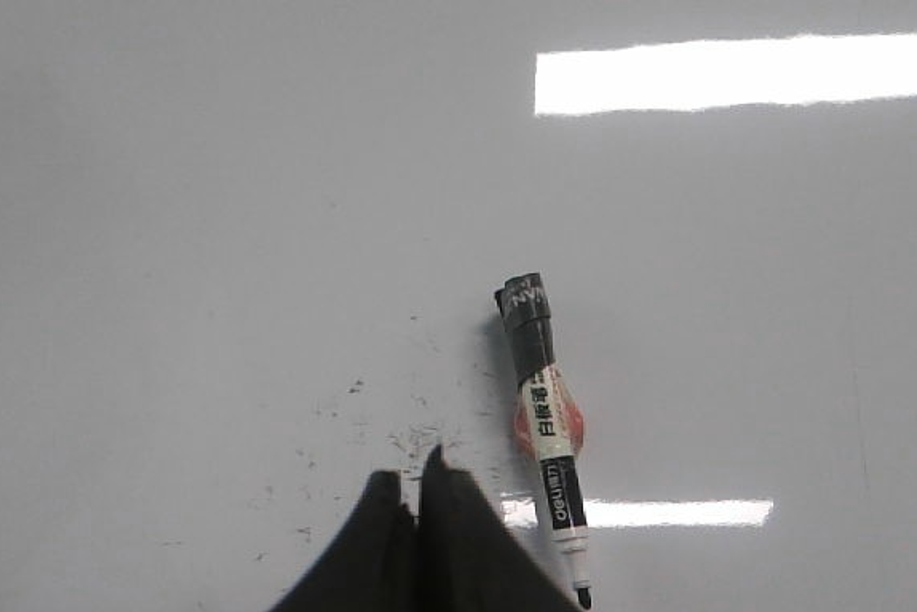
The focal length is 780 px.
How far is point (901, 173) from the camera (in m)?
0.366
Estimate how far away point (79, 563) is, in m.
0.338
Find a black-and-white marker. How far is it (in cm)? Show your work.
Position in the image: (550, 441)
Opposite edges: (519, 277), (590, 584)
Span in pixels = √((590 - 519)² + (584 - 277)²) = 315 px
True span ≈ 13.0 cm
Distance = focal length × true span / span in pixels = 780 × 13.0 / 315 = 32.2 cm
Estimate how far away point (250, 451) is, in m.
0.348
